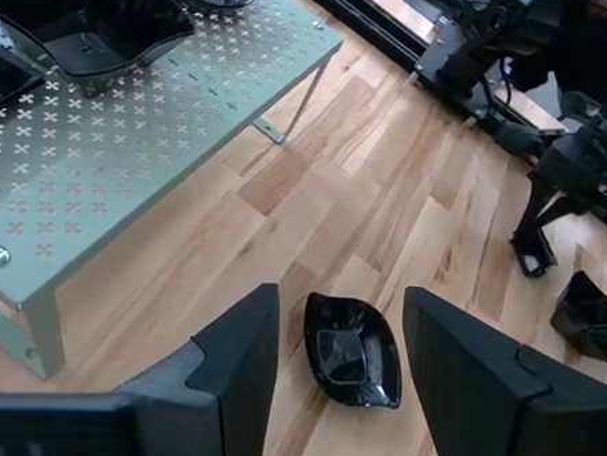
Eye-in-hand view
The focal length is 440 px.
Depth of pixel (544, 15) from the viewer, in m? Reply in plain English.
The camera sees pixel (544, 15) at a depth of 0.518m.
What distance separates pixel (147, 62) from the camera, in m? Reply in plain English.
Seen from the camera, pixel (147, 62) lies at a depth of 0.270m.
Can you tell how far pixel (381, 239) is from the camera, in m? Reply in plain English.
Pixel (381, 239) lies at roughly 0.471m from the camera.
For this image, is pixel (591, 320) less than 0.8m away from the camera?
Yes
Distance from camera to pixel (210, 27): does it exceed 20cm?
Yes
